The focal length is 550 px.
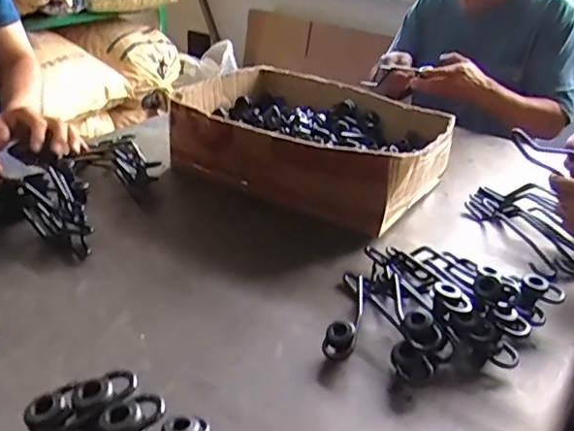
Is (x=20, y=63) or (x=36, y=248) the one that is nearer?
(x=36, y=248)

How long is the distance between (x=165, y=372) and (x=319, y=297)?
0.770ft

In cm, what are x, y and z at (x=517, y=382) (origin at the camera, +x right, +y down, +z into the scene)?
(24.3, 17.6, 58.0)

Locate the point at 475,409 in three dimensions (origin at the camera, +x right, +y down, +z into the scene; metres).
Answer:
(0.189, 0.194, 0.552)

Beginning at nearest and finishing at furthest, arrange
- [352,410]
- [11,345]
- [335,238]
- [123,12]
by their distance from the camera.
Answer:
[352,410] < [11,345] < [335,238] < [123,12]

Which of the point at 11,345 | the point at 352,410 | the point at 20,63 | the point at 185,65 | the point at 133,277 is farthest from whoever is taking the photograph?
the point at 185,65

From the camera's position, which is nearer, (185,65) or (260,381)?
(260,381)

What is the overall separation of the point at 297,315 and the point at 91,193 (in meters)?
0.403

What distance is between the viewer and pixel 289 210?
2.717 ft

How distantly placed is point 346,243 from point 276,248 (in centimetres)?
10.5

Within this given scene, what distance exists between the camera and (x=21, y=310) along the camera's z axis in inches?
25.44

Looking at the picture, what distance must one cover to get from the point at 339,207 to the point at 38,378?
0.448 meters

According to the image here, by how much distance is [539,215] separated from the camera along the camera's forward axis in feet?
2.853

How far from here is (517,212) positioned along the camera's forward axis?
2.849 ft

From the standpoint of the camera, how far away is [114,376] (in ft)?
1.461

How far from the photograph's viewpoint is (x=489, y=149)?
1.175 metres

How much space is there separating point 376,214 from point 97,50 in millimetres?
1859

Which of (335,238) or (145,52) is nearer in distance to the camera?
(335,238)

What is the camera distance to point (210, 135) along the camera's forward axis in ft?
2.829

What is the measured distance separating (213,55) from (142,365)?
6.792 ft

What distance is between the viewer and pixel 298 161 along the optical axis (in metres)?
0.795

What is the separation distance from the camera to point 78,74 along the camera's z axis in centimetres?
203.3

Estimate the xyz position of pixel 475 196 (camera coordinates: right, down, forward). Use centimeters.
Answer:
(32.4, -3.2, 94.4)
